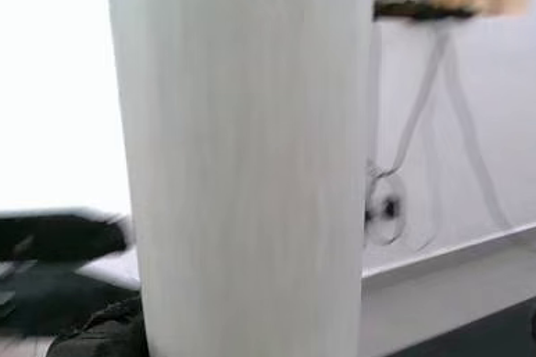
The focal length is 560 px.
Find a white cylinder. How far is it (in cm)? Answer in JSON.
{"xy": [240, 29], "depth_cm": 6.2}
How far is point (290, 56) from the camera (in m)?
0.064
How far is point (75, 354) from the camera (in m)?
0.078
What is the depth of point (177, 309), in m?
0.076
